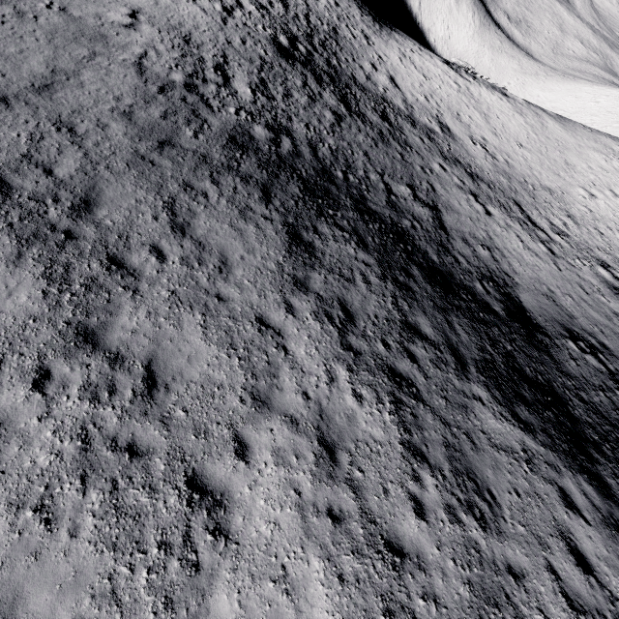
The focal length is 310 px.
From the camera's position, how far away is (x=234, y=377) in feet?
24.3

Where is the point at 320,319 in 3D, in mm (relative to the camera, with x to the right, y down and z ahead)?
(339, 309, 9430)

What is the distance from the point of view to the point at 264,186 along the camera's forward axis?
12.4 m

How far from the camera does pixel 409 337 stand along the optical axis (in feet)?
33.6

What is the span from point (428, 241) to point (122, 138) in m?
13.3

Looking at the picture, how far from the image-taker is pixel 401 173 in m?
18.5

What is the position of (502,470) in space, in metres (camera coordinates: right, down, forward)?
(5.08, 4.24, 8.14)

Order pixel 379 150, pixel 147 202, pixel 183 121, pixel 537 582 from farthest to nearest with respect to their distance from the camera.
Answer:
1. pixel 379 150
2. pixel 183 121
3. pixel 147 202
4. pixel 537 582

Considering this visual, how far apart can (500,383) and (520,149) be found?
28.7 meters

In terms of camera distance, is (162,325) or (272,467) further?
(162,325)

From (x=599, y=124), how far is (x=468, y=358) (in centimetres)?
9662

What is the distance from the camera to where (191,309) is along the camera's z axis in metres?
8.06

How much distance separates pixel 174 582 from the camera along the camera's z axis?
5055 mm

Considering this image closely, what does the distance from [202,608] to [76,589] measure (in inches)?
75.2

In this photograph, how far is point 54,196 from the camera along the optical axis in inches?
333

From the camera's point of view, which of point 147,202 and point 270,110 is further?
point 270,110

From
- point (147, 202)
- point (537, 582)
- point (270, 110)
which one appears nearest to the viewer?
point (537, 582)

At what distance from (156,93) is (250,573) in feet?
54.2

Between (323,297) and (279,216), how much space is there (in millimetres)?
3843

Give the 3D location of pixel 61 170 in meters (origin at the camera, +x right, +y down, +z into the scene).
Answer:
(-7.23, -4.05, 9.02)

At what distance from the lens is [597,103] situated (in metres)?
75.4

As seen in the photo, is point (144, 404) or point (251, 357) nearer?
point (144, 404)

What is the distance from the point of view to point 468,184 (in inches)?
869
